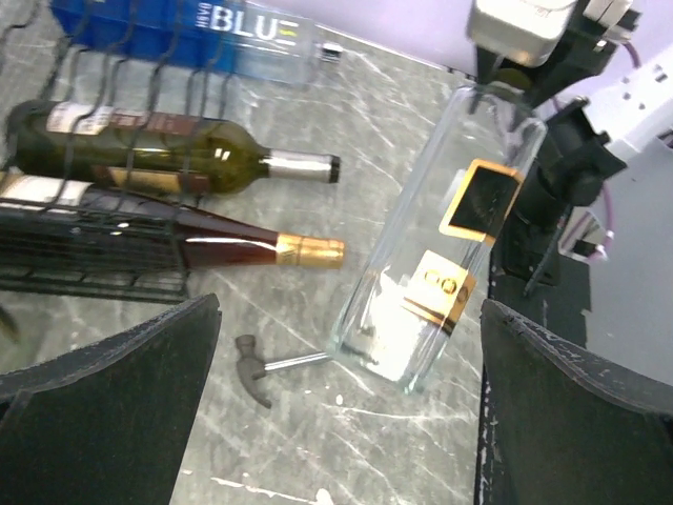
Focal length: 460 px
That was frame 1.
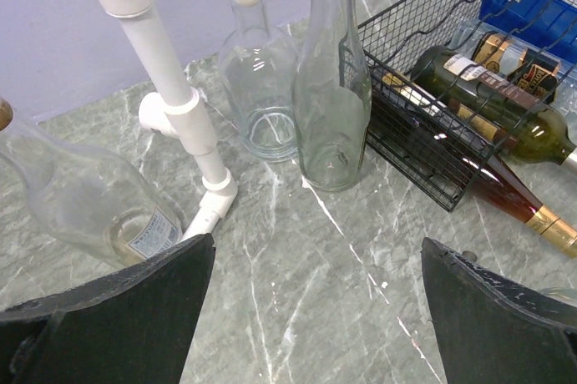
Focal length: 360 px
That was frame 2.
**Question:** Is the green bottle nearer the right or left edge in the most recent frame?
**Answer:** right

